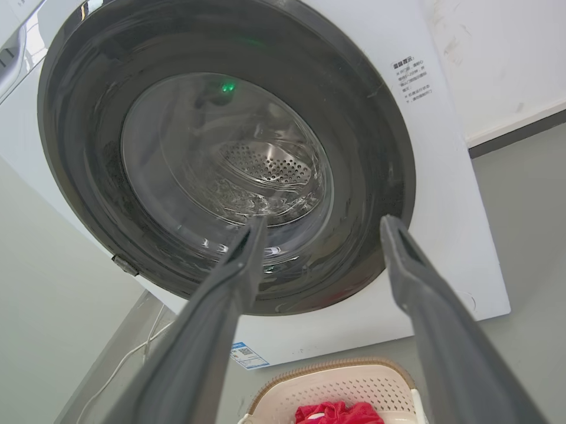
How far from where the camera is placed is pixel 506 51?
0.718m

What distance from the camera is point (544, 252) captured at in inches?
21.48

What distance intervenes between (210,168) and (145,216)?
125mm

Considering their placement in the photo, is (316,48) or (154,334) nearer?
(316,48)

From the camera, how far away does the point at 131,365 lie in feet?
3.715

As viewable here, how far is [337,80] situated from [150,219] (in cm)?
36.6

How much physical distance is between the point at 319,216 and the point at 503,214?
56.6 cm

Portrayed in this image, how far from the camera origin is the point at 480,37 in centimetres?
71.5

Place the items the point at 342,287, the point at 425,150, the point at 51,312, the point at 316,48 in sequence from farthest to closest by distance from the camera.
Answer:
the point at 51,312
the point at 342,287
the point at 425,150
the point at 316,48

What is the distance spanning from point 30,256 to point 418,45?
1340 millimetres

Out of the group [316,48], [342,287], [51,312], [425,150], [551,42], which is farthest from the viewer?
[51,312]

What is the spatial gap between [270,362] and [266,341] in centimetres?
9.3

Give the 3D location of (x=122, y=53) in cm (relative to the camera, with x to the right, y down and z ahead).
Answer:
(-16.9, -16.8, 32.3)

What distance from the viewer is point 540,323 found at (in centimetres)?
46.0

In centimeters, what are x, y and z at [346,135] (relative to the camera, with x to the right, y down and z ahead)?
(7.0, -8.6, 31.7)

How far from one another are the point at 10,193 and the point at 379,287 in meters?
1.271

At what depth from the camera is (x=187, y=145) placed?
1.491 feet

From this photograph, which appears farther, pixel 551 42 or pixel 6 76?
pixel 551 42

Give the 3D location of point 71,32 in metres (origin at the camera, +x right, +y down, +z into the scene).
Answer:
(-0.220, -0.188, 0.317)

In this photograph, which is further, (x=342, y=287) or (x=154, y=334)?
(x=154, y=334)

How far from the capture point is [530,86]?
29.70 inches

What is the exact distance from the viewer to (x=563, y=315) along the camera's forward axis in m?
0.447

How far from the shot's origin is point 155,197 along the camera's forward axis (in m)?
0.487
